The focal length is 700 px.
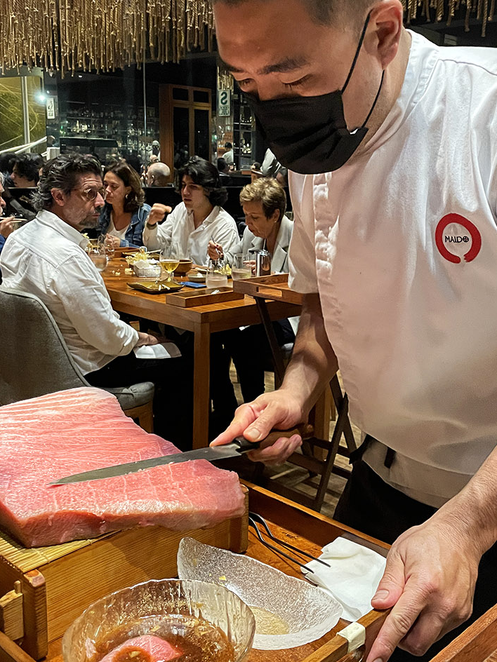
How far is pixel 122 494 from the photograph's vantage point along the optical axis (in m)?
0.95

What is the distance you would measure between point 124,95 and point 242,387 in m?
4.89

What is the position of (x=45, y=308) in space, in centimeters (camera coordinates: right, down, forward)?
(-76, -8, 267)

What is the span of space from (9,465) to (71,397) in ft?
0.91

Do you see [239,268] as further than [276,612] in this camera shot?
Yes

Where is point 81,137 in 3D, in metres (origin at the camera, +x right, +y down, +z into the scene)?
(-1.83, -2.12, 7.66)

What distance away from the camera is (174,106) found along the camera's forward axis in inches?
311

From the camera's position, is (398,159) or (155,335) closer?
(398,159)

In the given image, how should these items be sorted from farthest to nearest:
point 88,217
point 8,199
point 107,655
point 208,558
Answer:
point 8,199
point 88,217
point 208,558
point 107,655

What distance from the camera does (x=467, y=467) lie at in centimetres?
112

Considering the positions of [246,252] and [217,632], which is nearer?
[217,632]

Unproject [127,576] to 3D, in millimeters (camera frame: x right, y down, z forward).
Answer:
(-157, 317, 932)

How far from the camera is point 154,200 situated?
7.61m

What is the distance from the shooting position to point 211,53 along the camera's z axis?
701 centimetres

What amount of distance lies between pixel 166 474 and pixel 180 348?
284 centimetres

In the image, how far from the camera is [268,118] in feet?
3.40

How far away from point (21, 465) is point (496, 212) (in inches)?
29.9

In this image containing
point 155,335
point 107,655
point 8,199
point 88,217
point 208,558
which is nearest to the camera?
point 107,655

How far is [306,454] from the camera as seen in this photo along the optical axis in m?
3.49

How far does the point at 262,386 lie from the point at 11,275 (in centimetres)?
162

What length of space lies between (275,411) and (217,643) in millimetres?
436

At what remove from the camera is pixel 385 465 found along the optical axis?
1.26 metres

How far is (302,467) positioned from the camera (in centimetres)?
343
